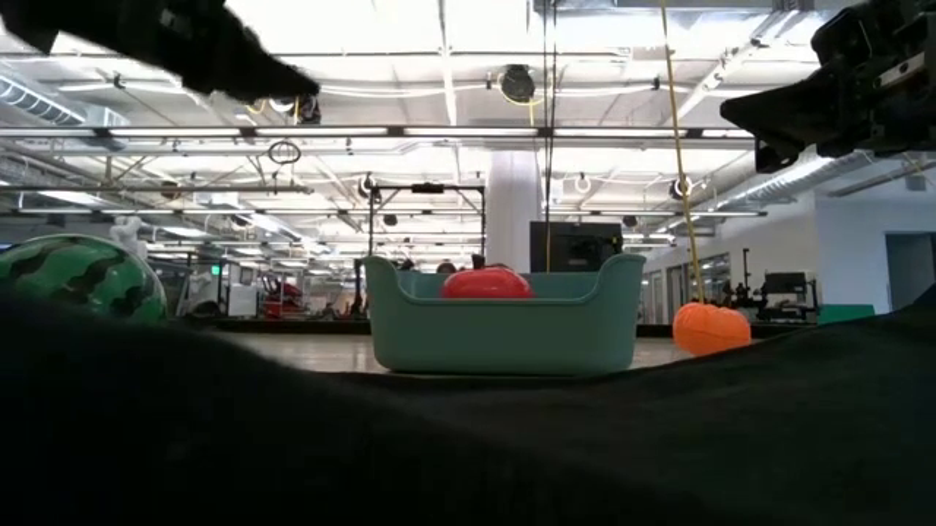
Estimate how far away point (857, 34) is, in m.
0.36
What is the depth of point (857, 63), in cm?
37.2
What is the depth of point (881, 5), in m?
0.35
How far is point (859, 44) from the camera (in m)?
0.36
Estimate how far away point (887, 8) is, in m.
0.34
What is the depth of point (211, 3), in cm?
37.9
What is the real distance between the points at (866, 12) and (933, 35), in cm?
8.9
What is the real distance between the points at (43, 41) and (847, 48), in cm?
62.3
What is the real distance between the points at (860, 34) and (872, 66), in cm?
3.0
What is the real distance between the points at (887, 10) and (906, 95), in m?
0.07
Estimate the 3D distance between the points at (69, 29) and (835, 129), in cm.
56.6
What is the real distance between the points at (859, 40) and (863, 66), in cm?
2.0
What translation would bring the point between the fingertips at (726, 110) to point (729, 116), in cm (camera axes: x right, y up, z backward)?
0.0, -0.6, 0.5
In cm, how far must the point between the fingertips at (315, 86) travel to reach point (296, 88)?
1.5
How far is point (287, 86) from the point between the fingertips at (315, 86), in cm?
2.1
